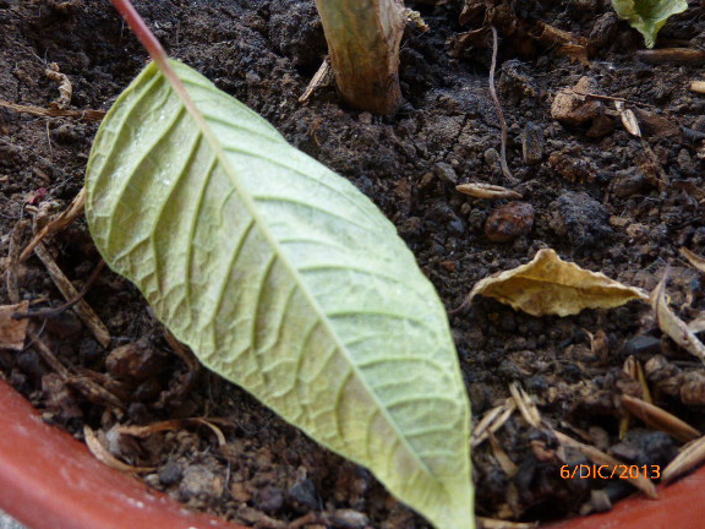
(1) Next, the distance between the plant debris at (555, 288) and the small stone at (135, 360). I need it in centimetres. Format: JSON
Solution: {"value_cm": 6.1}
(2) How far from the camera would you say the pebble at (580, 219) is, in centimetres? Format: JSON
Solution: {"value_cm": 14.0}
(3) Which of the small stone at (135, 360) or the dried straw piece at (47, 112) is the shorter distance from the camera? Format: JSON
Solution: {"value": "small stone"}
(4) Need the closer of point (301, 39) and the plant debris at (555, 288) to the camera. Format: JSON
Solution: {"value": "plant debris at (555, 288)"}
